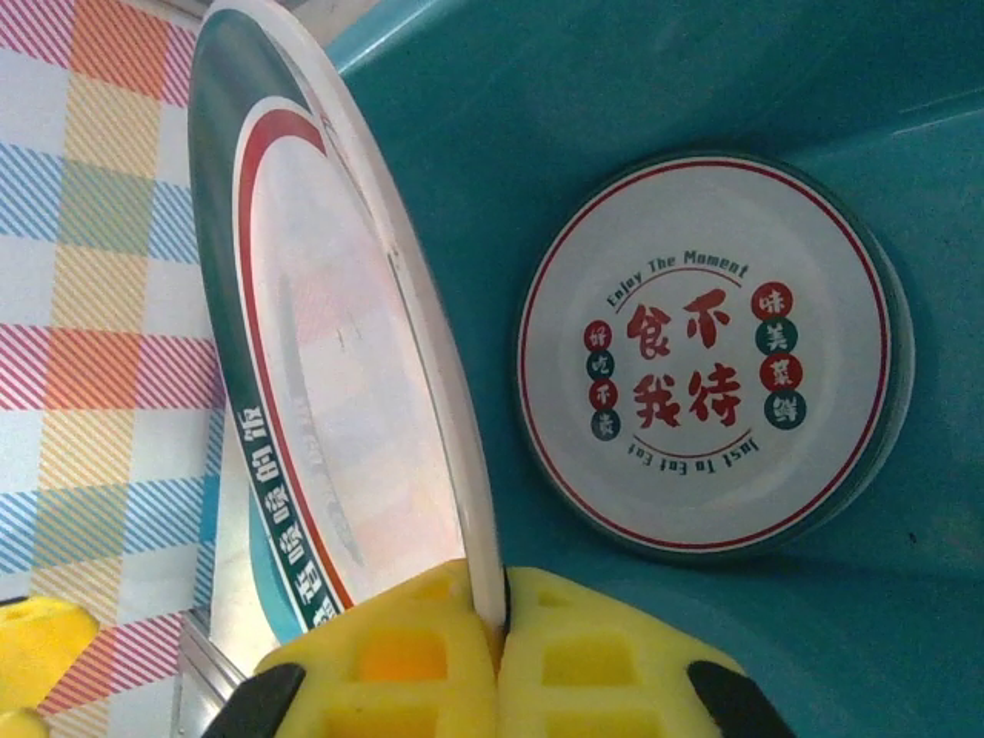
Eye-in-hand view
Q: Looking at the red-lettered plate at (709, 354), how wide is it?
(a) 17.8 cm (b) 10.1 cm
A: a
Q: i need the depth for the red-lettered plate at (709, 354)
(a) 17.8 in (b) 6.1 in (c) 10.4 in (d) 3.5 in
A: c
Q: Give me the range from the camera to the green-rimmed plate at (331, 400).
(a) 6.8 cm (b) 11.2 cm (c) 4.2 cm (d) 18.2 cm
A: d
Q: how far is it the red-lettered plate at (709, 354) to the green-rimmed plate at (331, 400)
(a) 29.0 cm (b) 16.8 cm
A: b
